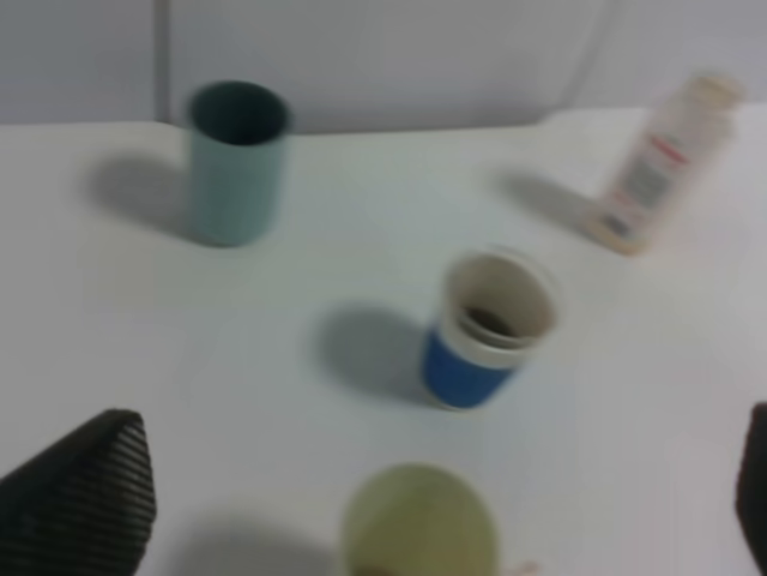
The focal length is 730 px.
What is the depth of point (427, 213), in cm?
61.8
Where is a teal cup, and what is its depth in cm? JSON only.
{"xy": [237, 162], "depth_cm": 46.9}
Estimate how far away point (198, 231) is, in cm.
53.2
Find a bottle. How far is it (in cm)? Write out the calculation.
Pixel: (658, 168)
Endpoints: (639, 139), (691, 179)
Size in pixels = sqrt((691 - 639)^2 + (179 - 139)^2) = 66 px
Real size ≈ 4.8 cm
Depth = focal length * real size / size in pixels = 730 * 4.8 / 66 = 53.1 cm
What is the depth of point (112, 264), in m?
0.499
